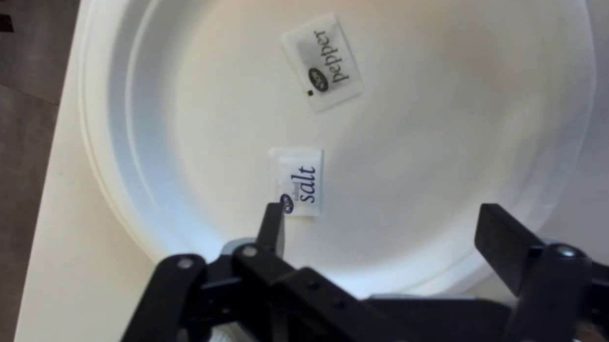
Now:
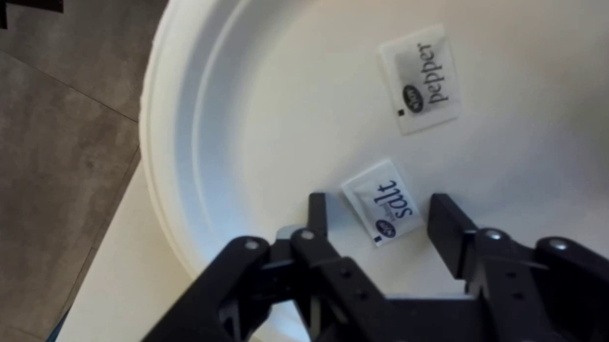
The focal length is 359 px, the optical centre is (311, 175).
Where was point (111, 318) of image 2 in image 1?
[54, 295]
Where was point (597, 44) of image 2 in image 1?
out of view
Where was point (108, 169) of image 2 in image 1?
hidden
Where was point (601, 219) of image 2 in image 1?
[473, 151]
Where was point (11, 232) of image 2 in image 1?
[24, 252]
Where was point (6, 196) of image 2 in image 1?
[14, 218]
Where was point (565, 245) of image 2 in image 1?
on the gripper
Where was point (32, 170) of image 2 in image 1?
[34, 190]
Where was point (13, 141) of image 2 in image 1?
[12, 165]
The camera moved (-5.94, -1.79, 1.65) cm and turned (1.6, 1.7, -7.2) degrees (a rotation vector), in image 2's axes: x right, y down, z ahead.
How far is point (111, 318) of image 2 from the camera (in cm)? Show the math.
Match in image 1: (54, 295)
Lens distortion: small
Corrected for the turn = (54, 295) rotated by (-1.6, -1.7, 7.2) degrees = (21, 274)
Shift in x = 21 - 111 = -90 px
Pixels from centre = 21 - 311 = -290 px
Depth = (focal length * move right - pixels from centre * move ahead) / shift = (359 * (-5.94) - (-290) * 1.65) / (-90) = (-2132.46 - (-478.5)) / (-90) = -1653.96 / (-90) = 18.4 cm
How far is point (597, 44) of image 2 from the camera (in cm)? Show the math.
Match in image 1: out of view, so can't triangulate
Estimated depth ~ 14.3 cm
